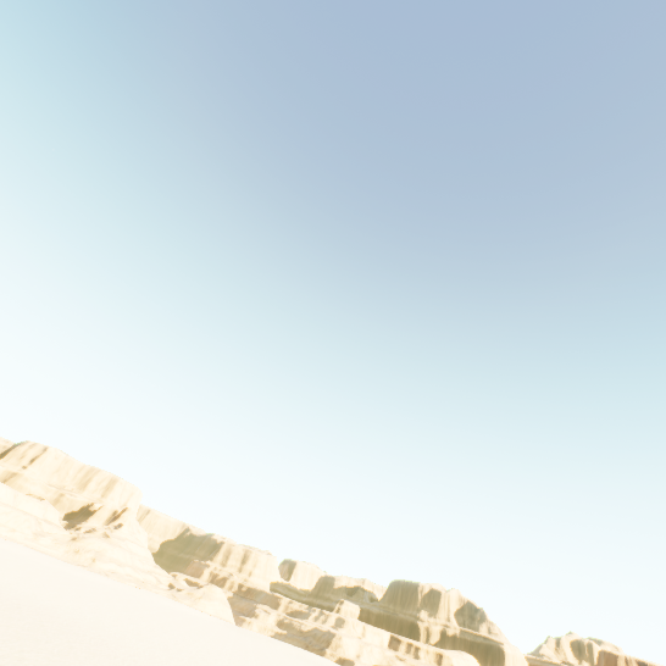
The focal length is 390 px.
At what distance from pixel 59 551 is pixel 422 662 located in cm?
7553

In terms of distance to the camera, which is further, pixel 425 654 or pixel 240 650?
pixel 425 654

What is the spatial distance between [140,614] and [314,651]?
48.0m

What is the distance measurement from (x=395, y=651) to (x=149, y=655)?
77.7 meters

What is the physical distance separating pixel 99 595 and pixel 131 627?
18.9m

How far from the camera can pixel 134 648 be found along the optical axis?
2519cm

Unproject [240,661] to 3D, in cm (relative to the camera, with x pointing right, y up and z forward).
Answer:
(-809, -2930, 3704)

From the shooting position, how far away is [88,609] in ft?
111

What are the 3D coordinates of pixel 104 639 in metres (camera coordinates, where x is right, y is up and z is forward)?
(-13.25, -17.75, 24.32)

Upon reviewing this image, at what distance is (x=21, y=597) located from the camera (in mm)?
27899

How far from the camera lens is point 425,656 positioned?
81278 mm

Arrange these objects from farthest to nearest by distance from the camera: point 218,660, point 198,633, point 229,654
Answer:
point 198,633 > point 229,654 > point 218,660

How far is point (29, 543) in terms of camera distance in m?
79.7

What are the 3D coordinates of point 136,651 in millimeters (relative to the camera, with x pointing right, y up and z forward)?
(-11383, -18452, 24264)

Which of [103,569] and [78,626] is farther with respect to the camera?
[103,569]

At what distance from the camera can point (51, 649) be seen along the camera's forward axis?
18191 millimetres

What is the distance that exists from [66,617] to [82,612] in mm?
5152

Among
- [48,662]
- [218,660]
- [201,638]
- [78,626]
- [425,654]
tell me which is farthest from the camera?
[425,654]

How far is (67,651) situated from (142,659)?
5.76m

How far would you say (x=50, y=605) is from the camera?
94.7ft

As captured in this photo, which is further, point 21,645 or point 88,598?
point 88,598

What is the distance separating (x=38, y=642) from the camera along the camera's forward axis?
730 inches

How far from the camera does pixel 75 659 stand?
1804cm
